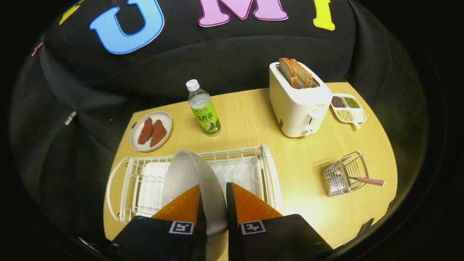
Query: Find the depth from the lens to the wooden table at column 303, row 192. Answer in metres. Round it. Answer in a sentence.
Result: The camera sees the wooden table at column 303, row 192 at a depth of 0.29 m.
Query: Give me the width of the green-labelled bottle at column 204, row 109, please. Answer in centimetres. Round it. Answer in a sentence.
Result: The true width of the green-labelled bottle at column 204, row 109 is 6 cm.
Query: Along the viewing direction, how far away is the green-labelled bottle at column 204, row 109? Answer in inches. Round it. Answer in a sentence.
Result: The green-labelled bottle at column 204, row 109 sits 14 in from the camera.
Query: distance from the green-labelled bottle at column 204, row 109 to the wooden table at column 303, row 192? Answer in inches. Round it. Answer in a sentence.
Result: The Euclidean distance from the green-labelled bottle at column 204, row 109 to the wooden table at column 303, row 192 measures 14 in.
